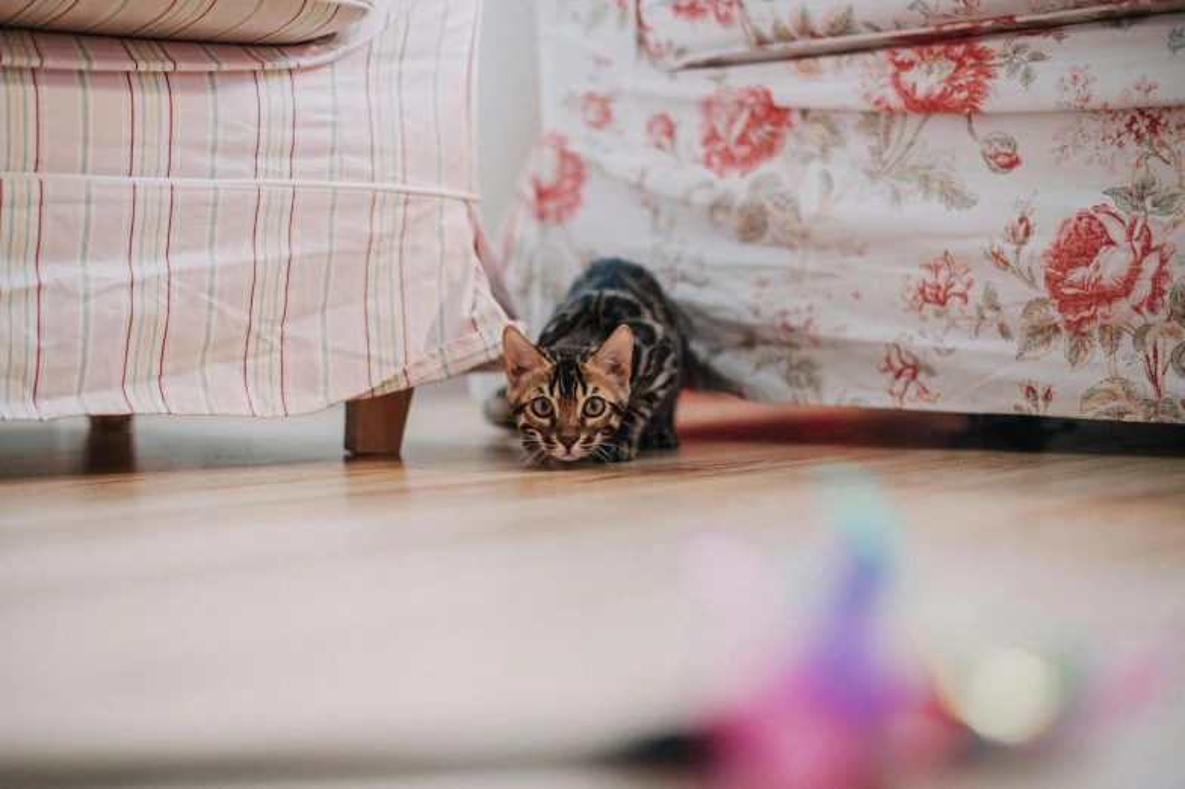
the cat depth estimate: 109.5 cm.
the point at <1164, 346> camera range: 102.6 cm.
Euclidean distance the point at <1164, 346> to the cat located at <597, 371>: 34.9 cm.
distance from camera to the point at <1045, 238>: 106.1 cm.
